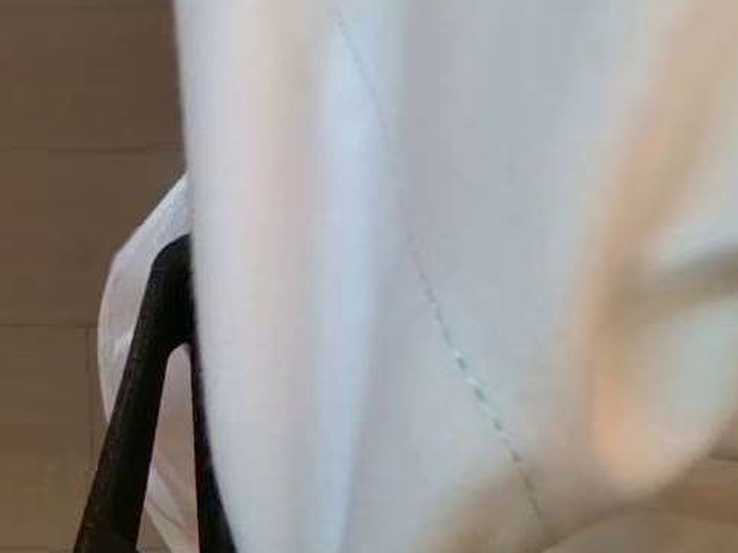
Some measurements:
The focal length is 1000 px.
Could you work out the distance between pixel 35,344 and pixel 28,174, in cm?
19.6 centimetres

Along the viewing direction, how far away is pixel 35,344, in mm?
854 millimetres

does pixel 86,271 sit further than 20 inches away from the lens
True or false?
True

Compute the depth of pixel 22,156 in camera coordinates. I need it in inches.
37.9 inches

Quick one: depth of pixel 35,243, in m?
0.912 metres

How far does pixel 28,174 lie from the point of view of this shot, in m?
0.952 metres

